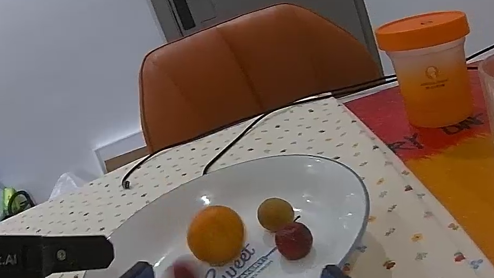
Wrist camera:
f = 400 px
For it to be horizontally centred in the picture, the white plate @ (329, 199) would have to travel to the left.
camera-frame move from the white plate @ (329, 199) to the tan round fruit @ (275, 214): 1.5 inches left, 0.4 inches down and 0.4 inches forward
